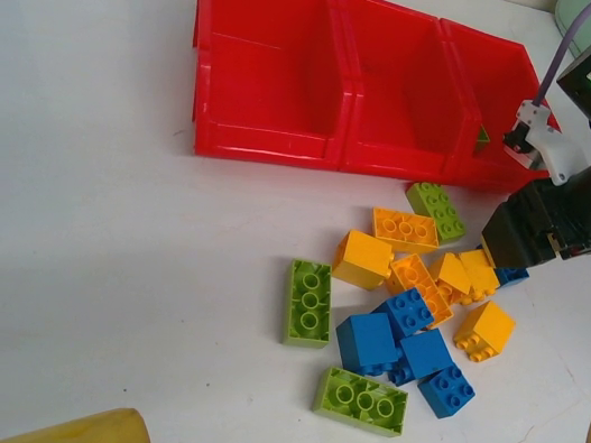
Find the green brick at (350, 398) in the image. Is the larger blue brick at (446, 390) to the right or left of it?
right
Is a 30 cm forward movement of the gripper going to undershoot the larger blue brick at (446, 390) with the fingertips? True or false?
false
